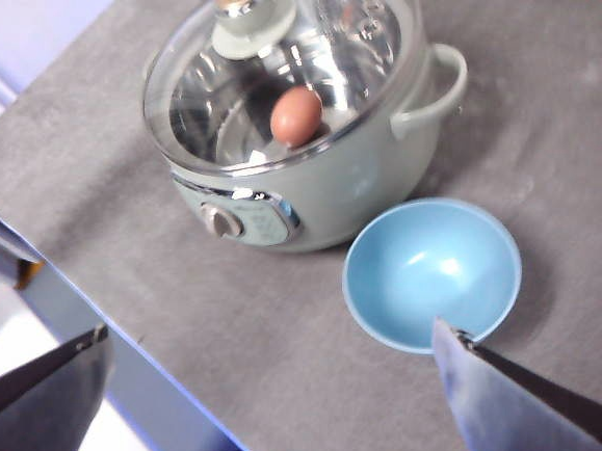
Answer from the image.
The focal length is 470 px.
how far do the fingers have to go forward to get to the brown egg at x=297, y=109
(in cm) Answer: 31.9 cm.
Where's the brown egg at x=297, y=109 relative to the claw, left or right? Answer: Right.
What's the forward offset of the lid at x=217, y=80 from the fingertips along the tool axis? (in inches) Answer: 15.1 in.
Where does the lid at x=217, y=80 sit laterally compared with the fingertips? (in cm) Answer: Left 5.9 cm.
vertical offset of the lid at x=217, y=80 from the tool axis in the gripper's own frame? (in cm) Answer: Up 5.9 cm.
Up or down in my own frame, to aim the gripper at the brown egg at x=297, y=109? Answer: Up.
